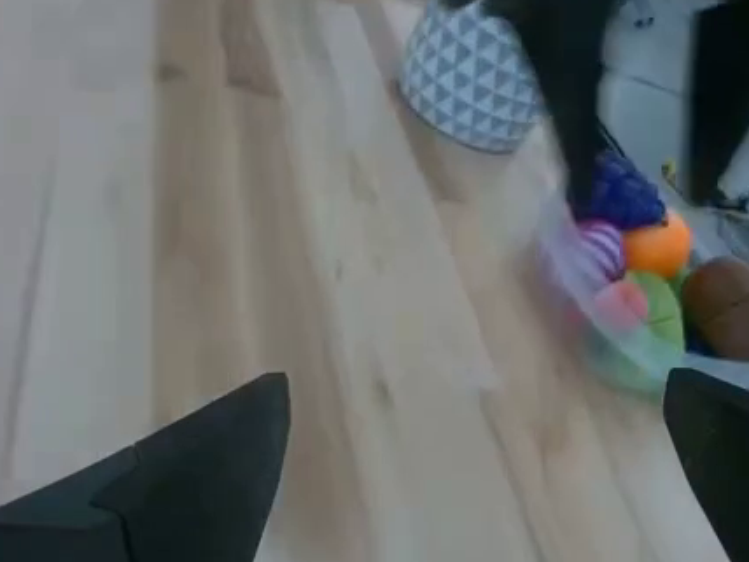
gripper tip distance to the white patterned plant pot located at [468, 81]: 364 millimeters
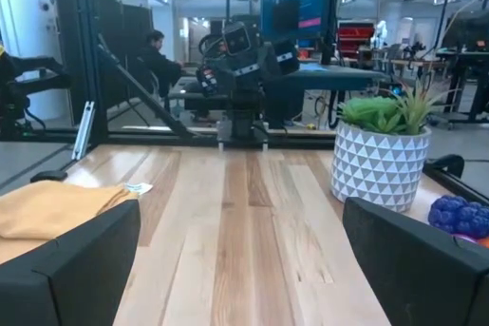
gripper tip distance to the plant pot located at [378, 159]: 399 millimeters
